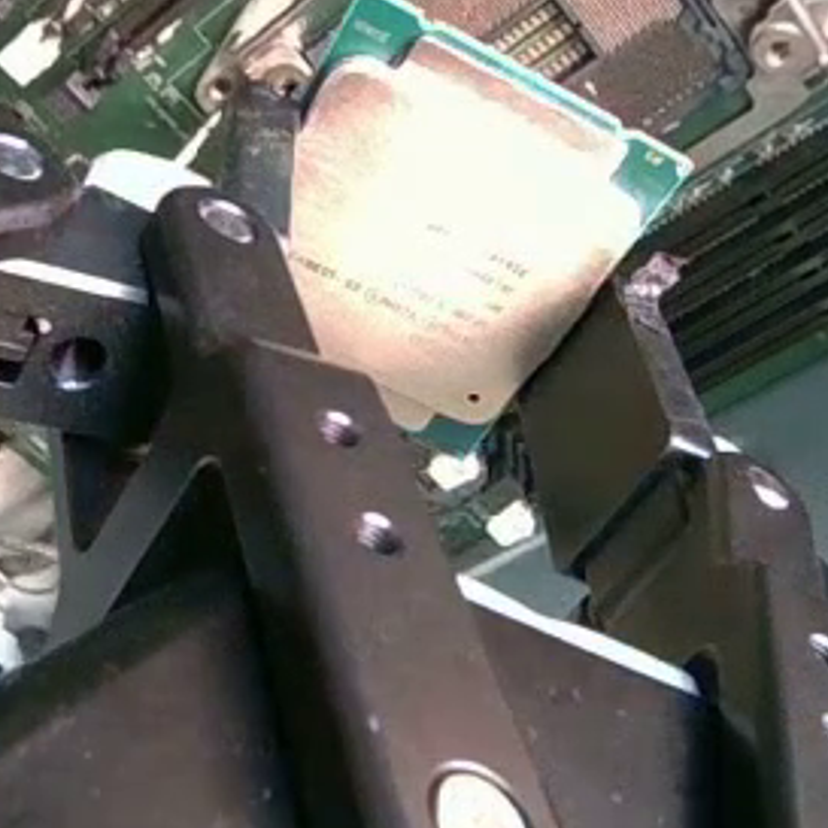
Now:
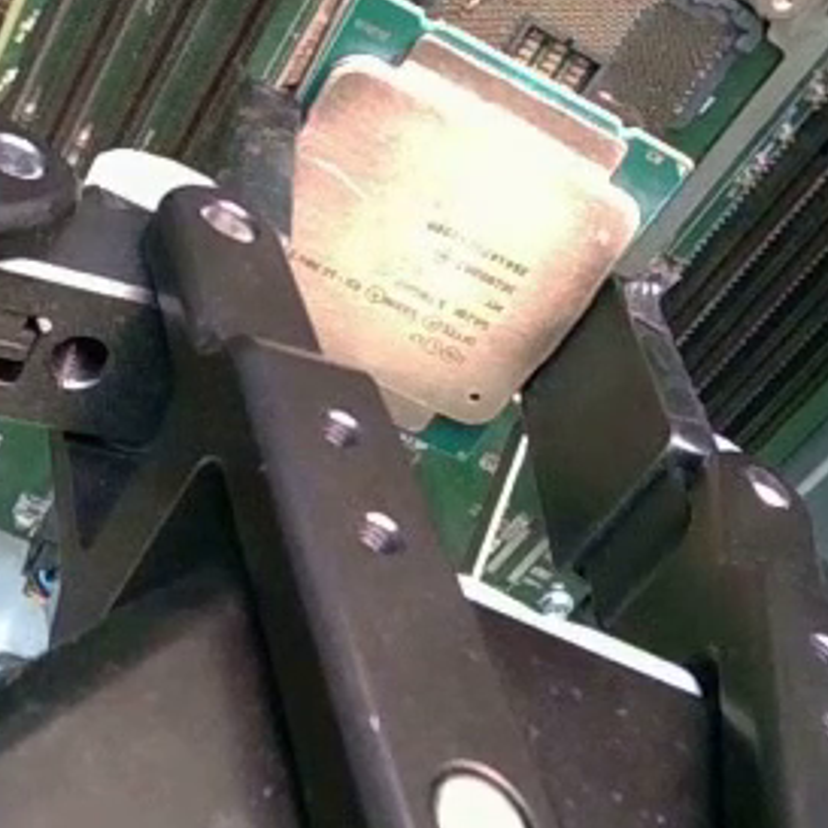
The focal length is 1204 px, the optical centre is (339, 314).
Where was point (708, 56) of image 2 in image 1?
[691, 82]
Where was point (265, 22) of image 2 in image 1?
out of view
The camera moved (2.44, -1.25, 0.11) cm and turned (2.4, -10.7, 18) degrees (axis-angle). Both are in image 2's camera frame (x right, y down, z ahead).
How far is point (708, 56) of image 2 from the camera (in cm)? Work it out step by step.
Same point in image 1: (691, 82)
Lens distortion: small
With the camera's turn undone = (691, 82) rotated by (-2.4, 10.7, -18) degrees = (854, -20)
Shift in x = 854 - 708 = 146 px
Pixels from centre = 854 - 339 = 515 px
Depth = (focal length · move right - pixels from centre · move ahead) / shift = (1204 · 2.44 - 515 · 0.11) / 146 = (2937.76 - 56.65) / 146 = 2881.11 / 146 = 19.7 cm
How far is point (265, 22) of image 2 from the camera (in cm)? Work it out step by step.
Same point in image 1: out of view, so can't triangulate
Estimated depth ≈ 19.5 cm
